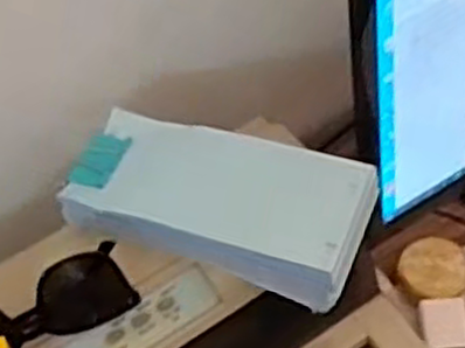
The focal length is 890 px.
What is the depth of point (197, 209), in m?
0.612
